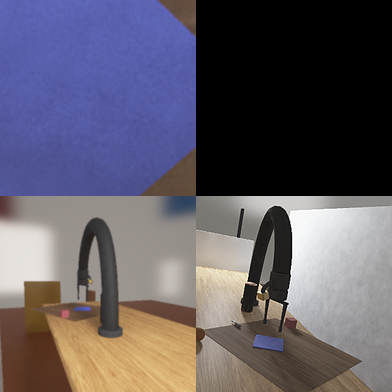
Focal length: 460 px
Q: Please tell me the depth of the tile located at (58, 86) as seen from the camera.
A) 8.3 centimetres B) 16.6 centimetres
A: B) 16.6 centimetres
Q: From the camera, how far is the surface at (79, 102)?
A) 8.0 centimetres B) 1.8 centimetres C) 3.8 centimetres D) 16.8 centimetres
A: D) 16.8 centimetres
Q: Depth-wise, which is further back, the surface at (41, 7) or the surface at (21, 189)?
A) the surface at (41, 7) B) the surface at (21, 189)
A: B) the surface at (21, 189)
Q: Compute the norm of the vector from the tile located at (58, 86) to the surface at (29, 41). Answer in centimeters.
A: 1.9 centimetres.
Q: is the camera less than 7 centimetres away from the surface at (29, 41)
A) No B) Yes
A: A) No
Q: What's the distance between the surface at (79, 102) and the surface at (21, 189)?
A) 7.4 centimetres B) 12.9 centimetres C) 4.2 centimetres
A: C) 4.2 centimetres
